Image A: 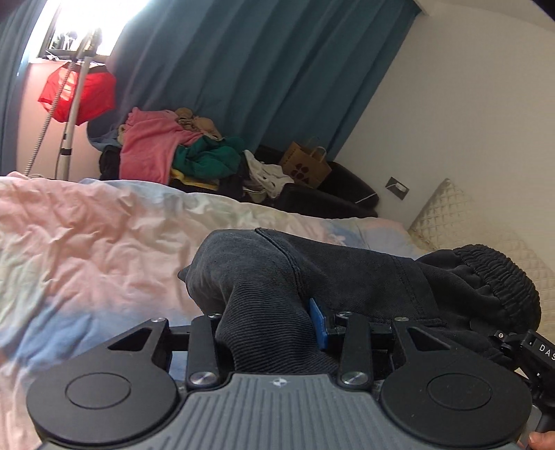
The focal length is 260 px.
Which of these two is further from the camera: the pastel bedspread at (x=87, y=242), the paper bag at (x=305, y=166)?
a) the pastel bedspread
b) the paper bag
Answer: b
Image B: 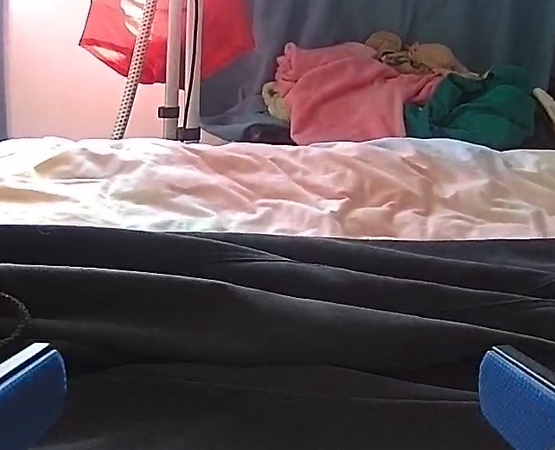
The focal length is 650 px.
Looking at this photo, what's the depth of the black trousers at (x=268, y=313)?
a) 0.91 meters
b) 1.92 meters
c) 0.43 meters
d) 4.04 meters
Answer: c
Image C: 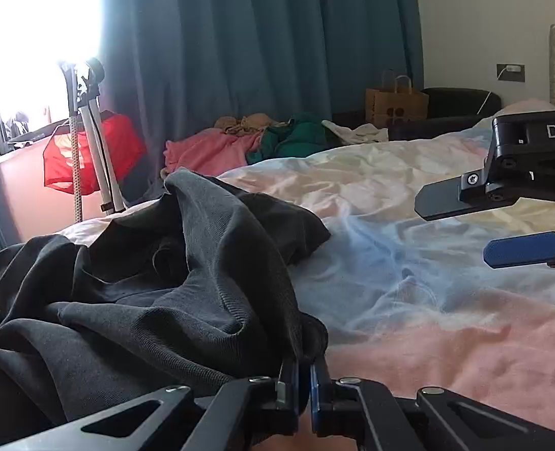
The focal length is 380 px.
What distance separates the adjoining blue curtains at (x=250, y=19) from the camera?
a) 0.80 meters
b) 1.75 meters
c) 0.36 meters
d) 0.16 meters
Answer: b
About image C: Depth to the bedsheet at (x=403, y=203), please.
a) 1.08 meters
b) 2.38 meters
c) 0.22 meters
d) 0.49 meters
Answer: d
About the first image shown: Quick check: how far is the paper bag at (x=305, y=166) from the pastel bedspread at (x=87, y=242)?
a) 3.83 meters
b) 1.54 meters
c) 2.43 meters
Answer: b
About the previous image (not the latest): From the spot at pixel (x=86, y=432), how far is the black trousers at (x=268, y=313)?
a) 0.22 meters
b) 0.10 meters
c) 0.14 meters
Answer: c
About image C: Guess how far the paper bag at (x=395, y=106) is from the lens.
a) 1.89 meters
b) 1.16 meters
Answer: a
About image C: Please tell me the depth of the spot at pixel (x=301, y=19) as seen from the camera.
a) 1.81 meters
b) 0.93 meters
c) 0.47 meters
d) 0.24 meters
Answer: a
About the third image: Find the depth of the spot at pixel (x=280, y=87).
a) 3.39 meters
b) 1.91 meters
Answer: b
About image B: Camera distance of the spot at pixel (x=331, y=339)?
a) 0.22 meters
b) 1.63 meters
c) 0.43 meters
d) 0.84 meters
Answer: c
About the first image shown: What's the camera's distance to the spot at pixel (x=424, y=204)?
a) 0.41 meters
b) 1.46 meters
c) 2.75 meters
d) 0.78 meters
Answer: b
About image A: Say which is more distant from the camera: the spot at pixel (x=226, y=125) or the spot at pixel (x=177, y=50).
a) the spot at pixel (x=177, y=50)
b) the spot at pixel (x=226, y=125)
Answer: b
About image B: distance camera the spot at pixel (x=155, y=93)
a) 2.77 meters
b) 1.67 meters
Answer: b
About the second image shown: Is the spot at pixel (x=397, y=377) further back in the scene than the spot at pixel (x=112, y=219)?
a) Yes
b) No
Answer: b
